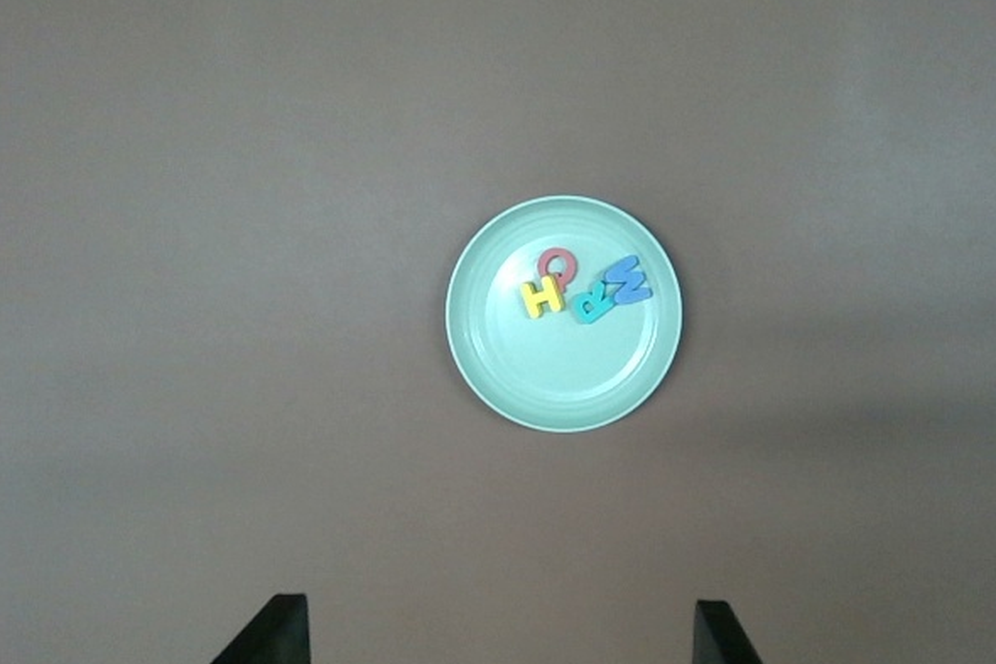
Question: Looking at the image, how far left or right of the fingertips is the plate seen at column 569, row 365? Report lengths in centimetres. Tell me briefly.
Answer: Looks like 3.2 cm right.

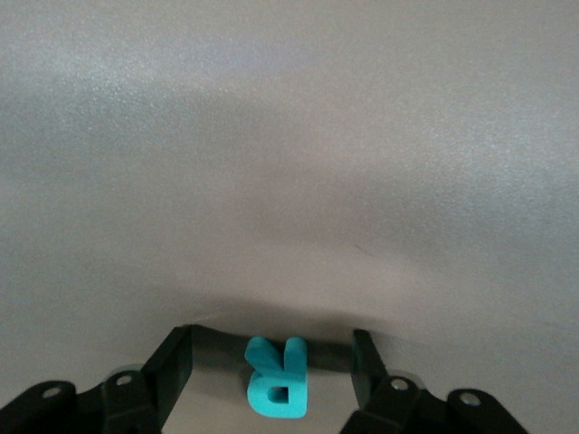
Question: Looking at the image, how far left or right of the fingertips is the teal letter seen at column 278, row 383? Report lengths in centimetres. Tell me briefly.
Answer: Looks like 0.4 cm right.

